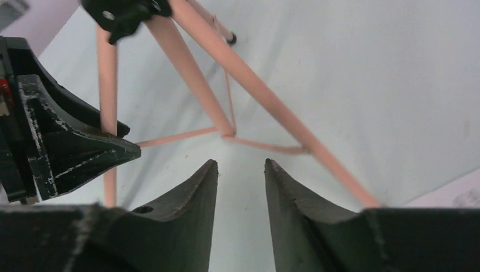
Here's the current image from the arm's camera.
how far forward must the claw go to be level with the tripod legs at (255, 91)
(in m) Use a full sentence.
=> The tripod legs at (255, 91) lies ahead of the gripper tips, along the gripper axis, by 0.050 metres.
Give the horizontal offset in the image from the fingertips to the tripod legs at (255, 91). (in m) Use a full sentence.
=> The horizontal offset in the image from the tool tip to the tripod legs at (255, 91) is 0.009 metres right.
